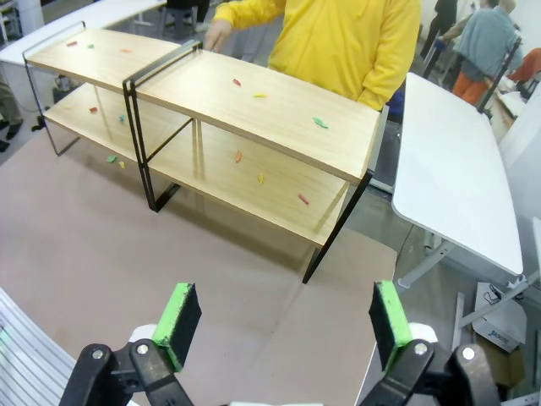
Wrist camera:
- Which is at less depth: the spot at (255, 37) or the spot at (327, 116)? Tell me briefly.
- The spot at (327, 116) is nearer.
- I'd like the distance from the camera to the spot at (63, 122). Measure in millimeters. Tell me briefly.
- The spot at (63, 122) sits about 673 mm away.
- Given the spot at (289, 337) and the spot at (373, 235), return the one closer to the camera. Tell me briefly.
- That would be the spot at (289, 337).
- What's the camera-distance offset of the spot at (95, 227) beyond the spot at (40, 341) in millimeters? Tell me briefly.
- The spot at (95, 227) sits 202 mm further back.
